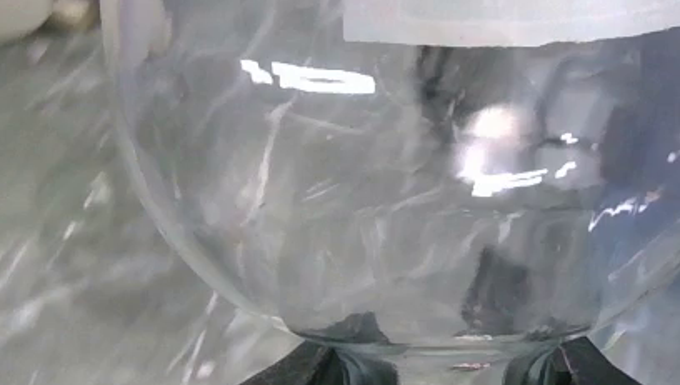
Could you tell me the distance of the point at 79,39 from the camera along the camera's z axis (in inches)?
21.43

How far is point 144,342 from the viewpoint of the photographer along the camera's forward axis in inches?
17.85

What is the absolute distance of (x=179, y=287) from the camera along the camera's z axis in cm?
46.0

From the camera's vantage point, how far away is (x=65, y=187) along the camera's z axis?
1.654 ft

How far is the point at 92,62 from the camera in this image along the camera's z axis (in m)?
0.534

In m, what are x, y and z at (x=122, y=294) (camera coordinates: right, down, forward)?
(-0.128, 0.062, 0.468)

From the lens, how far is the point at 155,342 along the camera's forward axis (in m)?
0.451

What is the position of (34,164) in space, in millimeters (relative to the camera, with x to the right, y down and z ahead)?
(-193, -17, 516)

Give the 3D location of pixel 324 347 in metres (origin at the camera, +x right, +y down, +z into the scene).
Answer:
(-0.002, 0.025, 0.118)

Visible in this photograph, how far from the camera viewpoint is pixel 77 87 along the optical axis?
530 millimetres

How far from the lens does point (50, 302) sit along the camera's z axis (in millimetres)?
478

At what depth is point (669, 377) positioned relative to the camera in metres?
0.367
